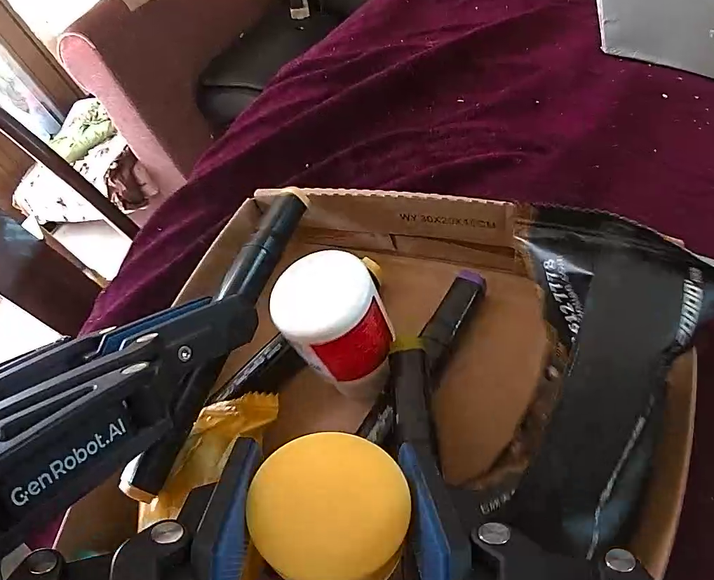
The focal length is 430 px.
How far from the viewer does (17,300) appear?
0.539m

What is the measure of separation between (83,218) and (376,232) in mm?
1971

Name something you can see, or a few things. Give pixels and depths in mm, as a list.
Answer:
- open cardboard box [420,213]: 171 mm
- yellow wrapper [238,416]: 145 mm
- black marker [266,241]: 174 mm
- white bottle [329,304]: 128 mm
- black pouch [623,339]: 93 mm

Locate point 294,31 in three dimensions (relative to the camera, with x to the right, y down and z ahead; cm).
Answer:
(-17.1, -78.4, 112.5)

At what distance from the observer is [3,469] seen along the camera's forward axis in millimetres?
58

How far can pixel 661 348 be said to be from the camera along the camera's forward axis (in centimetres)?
9.0

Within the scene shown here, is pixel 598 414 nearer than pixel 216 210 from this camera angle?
Yes

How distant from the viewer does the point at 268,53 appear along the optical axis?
1.085m

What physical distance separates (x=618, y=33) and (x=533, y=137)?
14.2 cm

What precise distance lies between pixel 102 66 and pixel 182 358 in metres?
1.116

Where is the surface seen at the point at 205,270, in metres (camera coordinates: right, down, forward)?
(-0.070, -0.010, 0.193)

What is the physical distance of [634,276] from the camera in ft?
0.325

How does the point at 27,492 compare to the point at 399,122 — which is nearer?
the point at 27,492

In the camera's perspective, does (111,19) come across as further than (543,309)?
Yes

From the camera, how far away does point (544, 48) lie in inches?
10.86

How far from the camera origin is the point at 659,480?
9.2cm

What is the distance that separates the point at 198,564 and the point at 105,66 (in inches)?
46.20

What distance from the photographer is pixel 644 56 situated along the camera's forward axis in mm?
235
